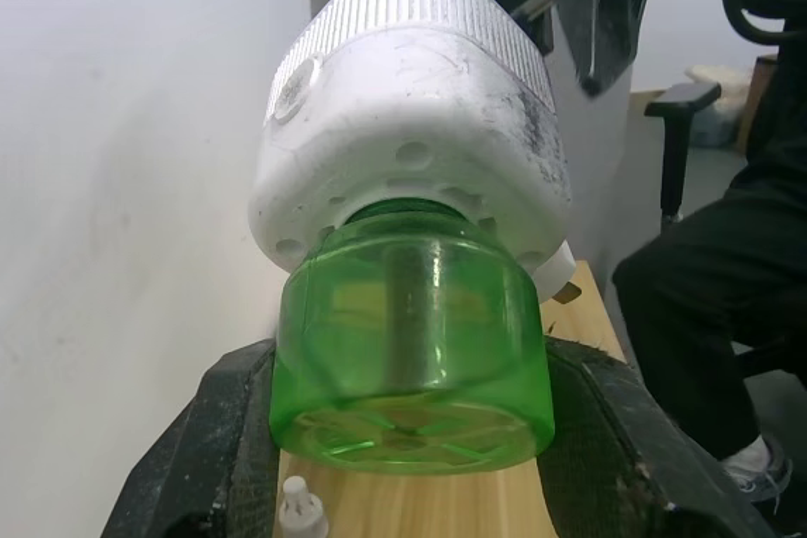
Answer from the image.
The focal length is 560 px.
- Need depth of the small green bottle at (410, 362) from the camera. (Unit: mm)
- The depth is 67 millimeters.
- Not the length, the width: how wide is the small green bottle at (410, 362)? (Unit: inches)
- 1.5 inches, roughly.
